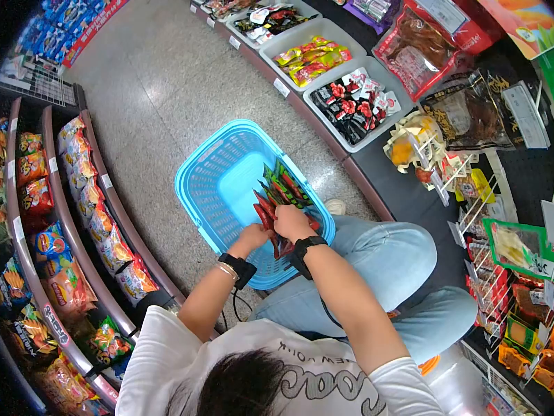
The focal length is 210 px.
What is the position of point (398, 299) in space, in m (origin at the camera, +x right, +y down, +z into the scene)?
(0.220, 0.170, 0.323)

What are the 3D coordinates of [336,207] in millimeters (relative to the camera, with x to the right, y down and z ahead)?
(214, -1, 755)

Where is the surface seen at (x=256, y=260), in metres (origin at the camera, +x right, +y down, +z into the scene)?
(-0.068, 0.171, 0.683)

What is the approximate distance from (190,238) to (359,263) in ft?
2.38

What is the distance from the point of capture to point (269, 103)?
800 millimetres

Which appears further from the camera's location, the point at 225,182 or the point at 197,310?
the point at 225,182

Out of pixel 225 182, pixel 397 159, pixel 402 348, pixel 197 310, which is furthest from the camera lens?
pixel 225 182

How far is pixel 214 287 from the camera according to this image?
0.37m

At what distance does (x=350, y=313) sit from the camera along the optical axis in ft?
0.95

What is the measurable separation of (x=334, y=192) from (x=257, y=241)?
0.43 meters

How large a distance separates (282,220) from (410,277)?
290 mm

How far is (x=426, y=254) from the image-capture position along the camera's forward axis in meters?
0.30

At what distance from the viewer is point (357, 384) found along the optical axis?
0.19 m

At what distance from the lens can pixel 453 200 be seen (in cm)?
60.8

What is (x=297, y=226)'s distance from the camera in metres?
0.45

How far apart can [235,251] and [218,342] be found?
0.21 metres

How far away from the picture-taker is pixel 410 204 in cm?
67.8

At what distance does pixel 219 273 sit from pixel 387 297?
32.2cm

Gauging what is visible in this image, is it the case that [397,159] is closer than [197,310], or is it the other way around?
[197,310]

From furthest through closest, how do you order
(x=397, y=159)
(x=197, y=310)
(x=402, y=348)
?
(x=397, y=159), (x=197, y=310), (x=402, y=348)

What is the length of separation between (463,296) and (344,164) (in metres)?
0.57

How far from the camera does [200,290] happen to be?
0.36 meters

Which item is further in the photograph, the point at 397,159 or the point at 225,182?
the point at 225,182
